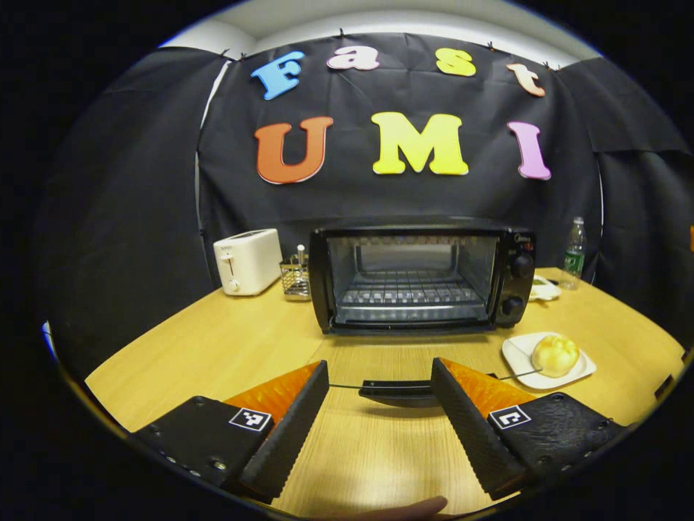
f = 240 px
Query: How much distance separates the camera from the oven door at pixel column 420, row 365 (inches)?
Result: 10.8 in from the camera.
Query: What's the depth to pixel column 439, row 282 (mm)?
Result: About 461 mm from the camera.
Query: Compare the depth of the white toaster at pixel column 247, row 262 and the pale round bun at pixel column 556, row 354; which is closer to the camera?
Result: Pretty sure it's the pale round bun.
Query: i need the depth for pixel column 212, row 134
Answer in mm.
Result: Looks like 712 mm.
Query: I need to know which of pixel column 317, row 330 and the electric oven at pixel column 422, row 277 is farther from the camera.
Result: Probably the electric oven at pixel column 422, row 277.
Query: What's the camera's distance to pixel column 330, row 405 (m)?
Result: Looks like 0.222 m.
